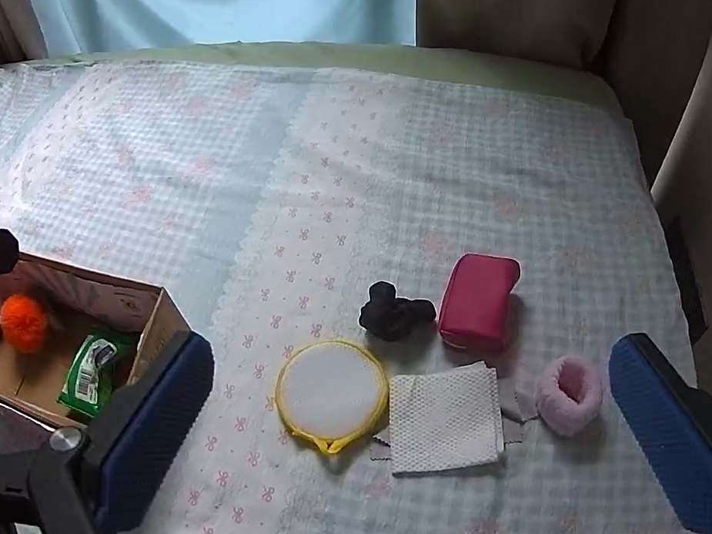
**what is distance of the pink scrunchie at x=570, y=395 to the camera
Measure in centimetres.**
40.2 cm

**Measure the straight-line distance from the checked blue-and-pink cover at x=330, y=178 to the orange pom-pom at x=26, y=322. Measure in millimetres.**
448 mm

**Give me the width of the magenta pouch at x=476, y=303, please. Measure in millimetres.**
71 mm

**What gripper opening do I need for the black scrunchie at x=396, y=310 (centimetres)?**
6.0 cm

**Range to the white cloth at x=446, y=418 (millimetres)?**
414 mm

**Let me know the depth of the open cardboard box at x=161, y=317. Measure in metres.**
0.398 m

